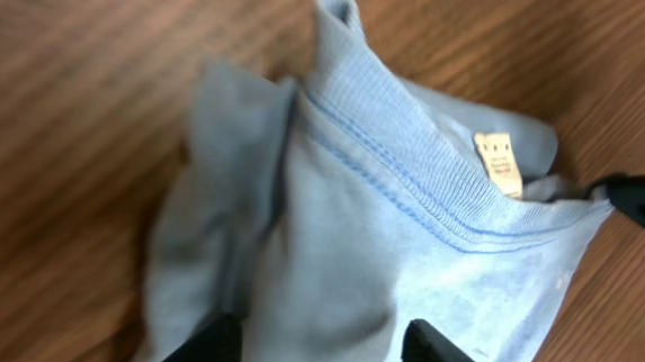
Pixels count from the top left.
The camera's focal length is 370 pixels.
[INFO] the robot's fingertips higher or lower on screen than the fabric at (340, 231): Lower.
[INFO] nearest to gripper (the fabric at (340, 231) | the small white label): The fabric.
